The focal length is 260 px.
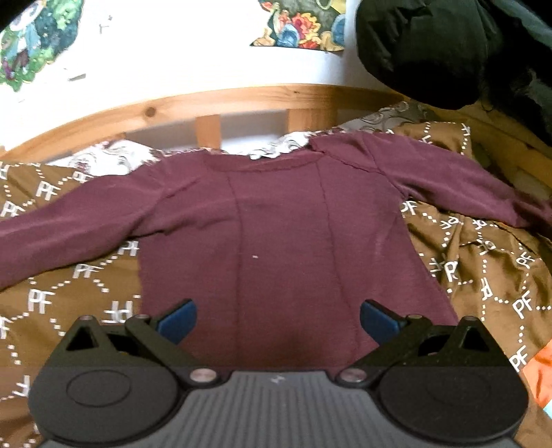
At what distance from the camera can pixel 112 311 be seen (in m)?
0.23

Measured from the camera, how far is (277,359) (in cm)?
20.8

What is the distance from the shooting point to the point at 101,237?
0.861 ft

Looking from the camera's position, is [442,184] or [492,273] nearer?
[492,273]

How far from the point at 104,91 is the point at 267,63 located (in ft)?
1.17

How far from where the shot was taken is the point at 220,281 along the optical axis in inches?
10.29

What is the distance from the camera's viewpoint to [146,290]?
251 millimetres

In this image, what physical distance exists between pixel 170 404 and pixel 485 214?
44.1 centimetres

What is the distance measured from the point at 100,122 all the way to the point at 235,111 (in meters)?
0.27

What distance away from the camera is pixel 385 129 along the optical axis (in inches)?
17.35

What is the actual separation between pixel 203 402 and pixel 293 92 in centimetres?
53.6

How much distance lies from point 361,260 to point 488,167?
379mm

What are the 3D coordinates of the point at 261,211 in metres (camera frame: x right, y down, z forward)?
(-0.022, -0.036, 0.327)

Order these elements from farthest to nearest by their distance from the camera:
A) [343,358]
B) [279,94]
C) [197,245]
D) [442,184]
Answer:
[279,94]
[442,184]
[197,245]
[343,358]

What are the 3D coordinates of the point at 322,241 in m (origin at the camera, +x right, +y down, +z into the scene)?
(0.053, 0.003, 0.306)

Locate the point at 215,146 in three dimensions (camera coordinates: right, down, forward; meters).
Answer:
(-0.125, -0.185, 0.476)

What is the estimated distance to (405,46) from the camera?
0.25 meters

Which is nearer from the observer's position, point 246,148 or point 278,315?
point 278,315

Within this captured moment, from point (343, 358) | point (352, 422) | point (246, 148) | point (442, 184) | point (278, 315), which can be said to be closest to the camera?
point (352, 422)

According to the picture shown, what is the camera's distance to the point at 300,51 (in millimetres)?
466

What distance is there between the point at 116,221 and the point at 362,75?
642 millimetres

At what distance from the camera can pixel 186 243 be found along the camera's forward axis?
292 mm
